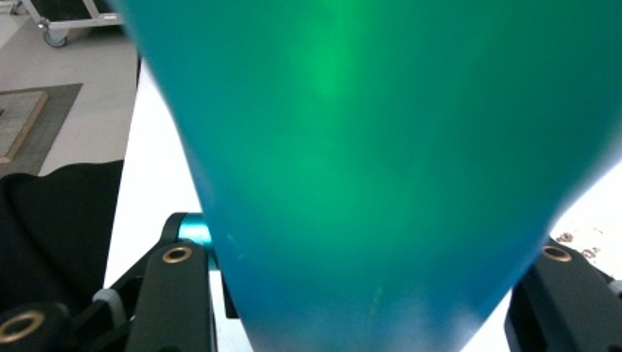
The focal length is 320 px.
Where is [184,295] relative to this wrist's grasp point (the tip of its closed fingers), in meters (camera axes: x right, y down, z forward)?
(-0.034, 0.015, -0.050)

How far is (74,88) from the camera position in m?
1.42

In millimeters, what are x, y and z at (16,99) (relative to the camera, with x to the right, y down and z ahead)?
(-1230, -326, 1329)

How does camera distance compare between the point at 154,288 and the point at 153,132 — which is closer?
the point at 154,288

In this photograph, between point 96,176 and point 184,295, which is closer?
point 184,295

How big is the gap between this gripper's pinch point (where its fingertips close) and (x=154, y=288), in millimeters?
65

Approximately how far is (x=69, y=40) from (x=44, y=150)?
3.021 feet

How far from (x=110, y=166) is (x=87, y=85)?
1.40m

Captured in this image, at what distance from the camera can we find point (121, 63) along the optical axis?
1.55 meters

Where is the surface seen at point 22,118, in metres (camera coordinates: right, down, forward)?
(-1.128, -0.230, 1.242)

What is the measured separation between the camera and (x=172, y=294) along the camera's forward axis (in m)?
0.06

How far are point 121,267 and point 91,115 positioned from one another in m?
1.41

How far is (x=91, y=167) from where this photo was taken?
335mm

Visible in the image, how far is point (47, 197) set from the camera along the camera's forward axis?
30.1 centimetres

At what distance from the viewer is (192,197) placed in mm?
190

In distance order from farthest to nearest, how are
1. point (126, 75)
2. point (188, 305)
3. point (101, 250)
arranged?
point (126, 75), point (101, 250), point (188, 305)

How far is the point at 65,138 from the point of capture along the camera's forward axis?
1.19m

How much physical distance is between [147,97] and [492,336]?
27.6 cm

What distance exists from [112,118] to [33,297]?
122.9 cm

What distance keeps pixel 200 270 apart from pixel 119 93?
1.60 metres

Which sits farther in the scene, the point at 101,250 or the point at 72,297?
the point at 101,250

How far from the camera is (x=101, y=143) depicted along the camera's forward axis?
117.5 centimetres

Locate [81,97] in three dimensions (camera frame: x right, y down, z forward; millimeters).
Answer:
(-991, -343, 1370)

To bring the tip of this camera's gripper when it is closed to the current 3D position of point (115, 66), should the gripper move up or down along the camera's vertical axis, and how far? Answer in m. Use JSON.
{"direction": "up", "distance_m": 0.541}

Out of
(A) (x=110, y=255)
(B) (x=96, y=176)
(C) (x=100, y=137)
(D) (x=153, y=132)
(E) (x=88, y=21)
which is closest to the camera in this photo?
(A) (x=110, y=255)

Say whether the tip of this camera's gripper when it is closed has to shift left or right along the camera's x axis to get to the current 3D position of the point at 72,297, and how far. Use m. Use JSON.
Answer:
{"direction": "left", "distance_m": 0.199}

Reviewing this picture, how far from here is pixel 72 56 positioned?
1.60 metres
